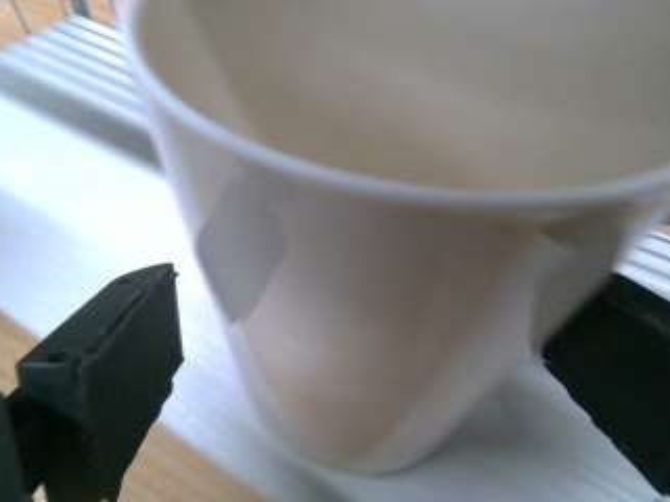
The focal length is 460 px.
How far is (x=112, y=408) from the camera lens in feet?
0.209

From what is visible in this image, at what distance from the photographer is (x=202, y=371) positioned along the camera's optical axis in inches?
5.19

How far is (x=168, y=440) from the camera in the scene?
0.134 meters

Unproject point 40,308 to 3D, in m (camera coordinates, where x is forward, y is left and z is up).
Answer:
(0.143, 0.094, -0.018)

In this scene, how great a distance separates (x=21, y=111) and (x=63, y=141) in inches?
1.30

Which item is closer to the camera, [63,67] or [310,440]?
[310,440]

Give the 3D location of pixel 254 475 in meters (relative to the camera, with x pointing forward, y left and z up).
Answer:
(0.116, 0.021, -0.058)

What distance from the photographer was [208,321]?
142 mm

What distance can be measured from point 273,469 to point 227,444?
14mm

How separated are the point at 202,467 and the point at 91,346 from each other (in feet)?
0.283

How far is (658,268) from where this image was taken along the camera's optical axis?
166 millimetres

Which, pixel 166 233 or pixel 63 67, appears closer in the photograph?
pixel 166 233

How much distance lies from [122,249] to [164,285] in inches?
3.57

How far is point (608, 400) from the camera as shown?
76mm

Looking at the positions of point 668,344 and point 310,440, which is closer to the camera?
point 668,344

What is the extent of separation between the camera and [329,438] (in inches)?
4.03

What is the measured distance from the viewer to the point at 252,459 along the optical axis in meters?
0.118
